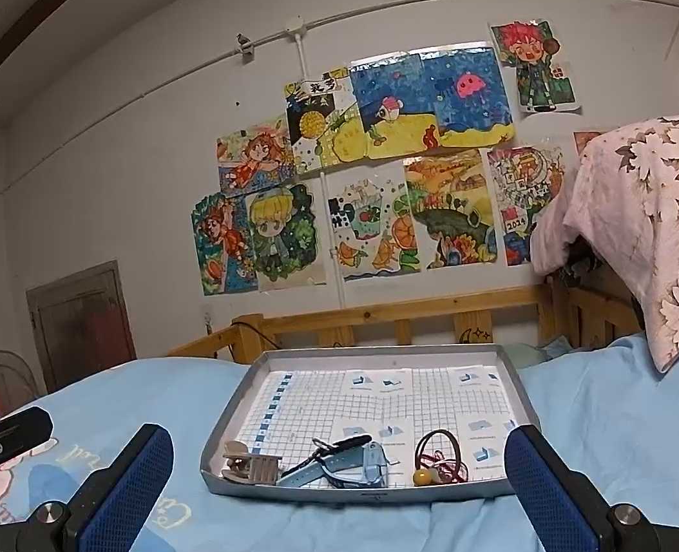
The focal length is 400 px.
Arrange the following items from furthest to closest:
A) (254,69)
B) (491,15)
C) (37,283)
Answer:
(37,283) → (254,69) → (491,15)

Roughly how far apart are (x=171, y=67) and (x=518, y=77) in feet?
4.496

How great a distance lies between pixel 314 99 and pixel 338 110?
0.334 ft

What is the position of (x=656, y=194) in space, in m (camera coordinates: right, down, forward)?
(0.449, -0.129, 0.422)

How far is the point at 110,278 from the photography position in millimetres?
1615

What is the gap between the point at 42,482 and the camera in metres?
0.297

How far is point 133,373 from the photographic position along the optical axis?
576 millimetres

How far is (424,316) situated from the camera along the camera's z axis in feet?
3.980

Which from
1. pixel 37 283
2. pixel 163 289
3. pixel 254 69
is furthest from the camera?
pixel 37 283

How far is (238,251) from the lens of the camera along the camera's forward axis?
141.9 cm

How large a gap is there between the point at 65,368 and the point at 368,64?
213.6 centimetres

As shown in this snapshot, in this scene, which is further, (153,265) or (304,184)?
(153,265)

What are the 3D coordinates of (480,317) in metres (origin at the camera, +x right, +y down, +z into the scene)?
(0.435, 0.121, 1.160)

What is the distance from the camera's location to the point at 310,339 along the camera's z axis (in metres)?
1.332

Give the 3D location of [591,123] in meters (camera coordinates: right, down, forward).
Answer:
(0.826, -0.525, 1.052)

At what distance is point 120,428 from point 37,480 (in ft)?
0.449

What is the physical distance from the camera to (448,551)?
9.54 inches

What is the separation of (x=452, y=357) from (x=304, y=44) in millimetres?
1261

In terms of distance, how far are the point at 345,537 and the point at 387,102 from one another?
125.1cm

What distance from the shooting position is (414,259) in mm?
1256

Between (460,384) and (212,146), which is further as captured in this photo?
(212,146)

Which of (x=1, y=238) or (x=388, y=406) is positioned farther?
(x=1, y=238)

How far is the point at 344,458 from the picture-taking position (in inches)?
14.40
